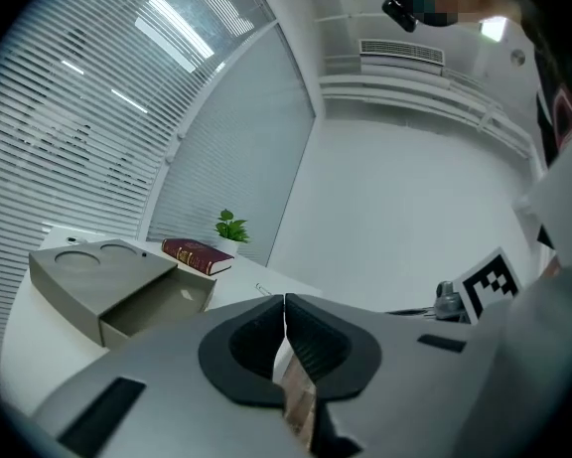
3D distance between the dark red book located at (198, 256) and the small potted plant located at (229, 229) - 256 mm.
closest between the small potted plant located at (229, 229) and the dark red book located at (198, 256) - The dark red book.
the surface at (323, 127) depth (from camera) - 1637 mm.
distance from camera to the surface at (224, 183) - 754 mm.
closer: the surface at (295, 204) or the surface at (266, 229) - The surface at (266, 229).
